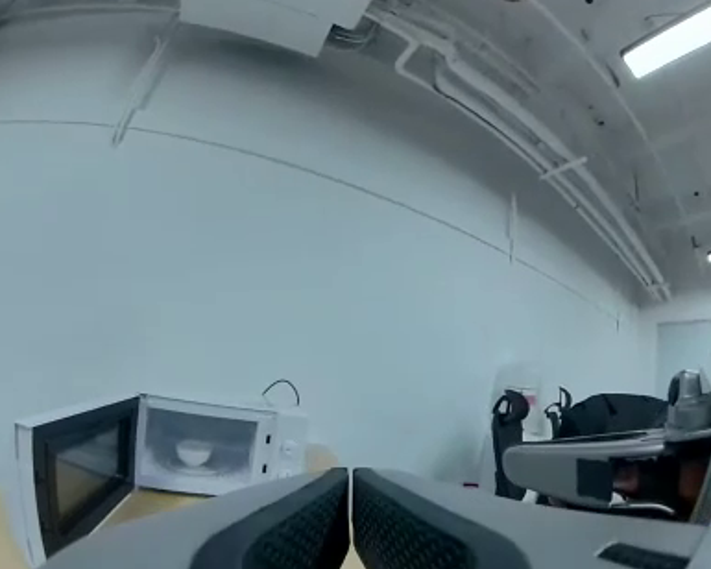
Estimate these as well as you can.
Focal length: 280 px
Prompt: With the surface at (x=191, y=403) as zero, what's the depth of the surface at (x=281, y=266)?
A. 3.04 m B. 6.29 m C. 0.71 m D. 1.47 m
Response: C. 0.71 m

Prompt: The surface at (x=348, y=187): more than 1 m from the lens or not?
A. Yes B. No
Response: A. Yes

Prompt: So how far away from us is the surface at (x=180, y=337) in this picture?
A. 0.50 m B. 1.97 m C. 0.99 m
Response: C. 0.99 m

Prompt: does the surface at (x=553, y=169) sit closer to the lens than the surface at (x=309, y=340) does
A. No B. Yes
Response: A. No

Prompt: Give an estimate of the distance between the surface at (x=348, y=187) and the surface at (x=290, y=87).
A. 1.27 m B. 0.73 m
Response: B. 0.73 m

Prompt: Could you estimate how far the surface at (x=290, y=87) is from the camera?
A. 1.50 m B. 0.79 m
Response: A. 1.50 m

